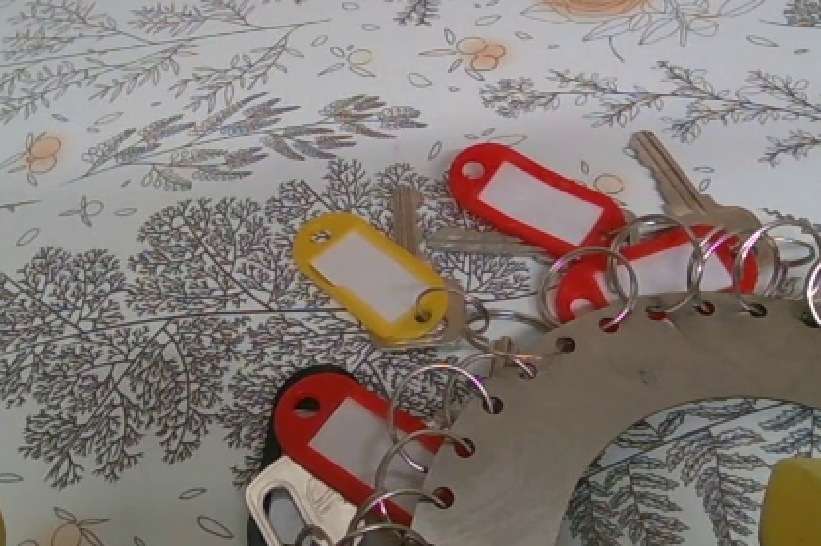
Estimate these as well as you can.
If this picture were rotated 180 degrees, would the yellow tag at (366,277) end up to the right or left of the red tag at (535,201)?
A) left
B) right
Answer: B
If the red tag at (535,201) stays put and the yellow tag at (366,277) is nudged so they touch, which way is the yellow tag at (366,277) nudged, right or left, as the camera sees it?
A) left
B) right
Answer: B
